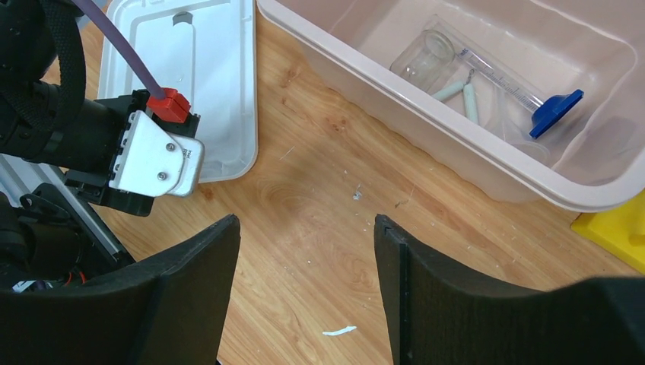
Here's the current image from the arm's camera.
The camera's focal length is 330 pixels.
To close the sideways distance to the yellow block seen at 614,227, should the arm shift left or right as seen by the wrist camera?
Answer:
right
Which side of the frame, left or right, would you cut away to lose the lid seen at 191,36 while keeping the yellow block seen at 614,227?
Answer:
left
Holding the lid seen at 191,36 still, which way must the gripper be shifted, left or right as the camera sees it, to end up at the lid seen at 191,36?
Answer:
left
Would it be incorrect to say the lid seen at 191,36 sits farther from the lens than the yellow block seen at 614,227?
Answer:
no
